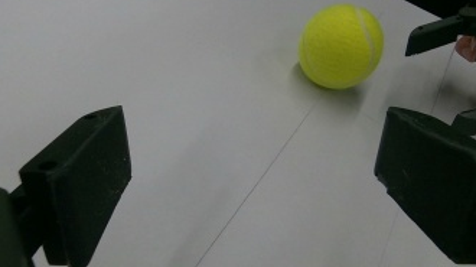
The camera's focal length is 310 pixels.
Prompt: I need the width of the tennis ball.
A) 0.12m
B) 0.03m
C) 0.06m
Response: C) 0.06m

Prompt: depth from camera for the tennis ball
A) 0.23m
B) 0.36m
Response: A) 0.23m

